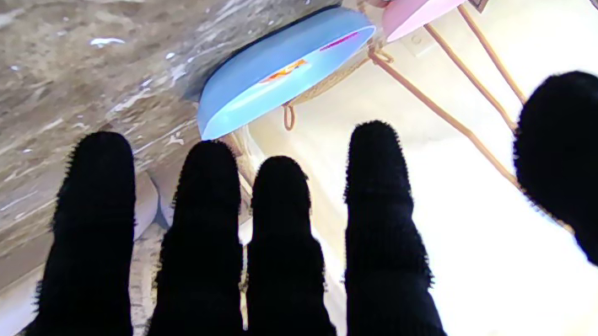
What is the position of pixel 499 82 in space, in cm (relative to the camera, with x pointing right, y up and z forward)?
(30.8, 13.4, 73.1)

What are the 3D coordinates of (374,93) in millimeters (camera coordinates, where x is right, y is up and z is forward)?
(110, 113, 695)

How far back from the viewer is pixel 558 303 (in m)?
0.66

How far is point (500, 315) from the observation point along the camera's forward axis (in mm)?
647

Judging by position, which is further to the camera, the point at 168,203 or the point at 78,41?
the point at 168,203

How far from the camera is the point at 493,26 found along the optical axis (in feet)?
2.45

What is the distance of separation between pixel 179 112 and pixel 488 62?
57.4 cm

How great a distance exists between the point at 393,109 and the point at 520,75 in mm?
217

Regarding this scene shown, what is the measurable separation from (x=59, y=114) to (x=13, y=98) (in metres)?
0.04

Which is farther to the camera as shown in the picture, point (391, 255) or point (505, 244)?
point (505, 244)

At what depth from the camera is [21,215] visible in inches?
13.47

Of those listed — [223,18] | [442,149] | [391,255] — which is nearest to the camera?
[391,255]

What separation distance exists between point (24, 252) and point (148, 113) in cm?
31.2

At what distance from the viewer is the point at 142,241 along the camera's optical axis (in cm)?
53.1

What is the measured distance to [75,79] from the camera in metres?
0.18

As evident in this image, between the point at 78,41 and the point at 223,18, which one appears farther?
the point at 223,18

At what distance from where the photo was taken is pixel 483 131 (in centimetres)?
71.7

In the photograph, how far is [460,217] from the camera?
670 millimetres

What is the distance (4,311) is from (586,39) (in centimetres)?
90.2

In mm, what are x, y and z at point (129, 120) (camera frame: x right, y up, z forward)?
(-103, 29, 272)

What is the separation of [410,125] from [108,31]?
1.908 ft

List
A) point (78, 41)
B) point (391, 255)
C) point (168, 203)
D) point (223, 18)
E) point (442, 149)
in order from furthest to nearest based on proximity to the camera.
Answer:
point (442, 149), point (168, 203), point (223, 18), point (78, 41), point (391, 255)

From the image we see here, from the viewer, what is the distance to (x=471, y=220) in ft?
2.20
